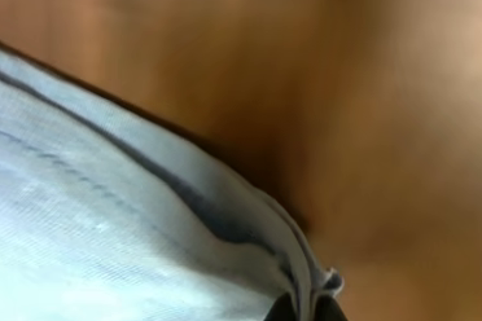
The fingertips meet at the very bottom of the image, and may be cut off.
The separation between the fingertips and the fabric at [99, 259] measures 5.4 centimeters.
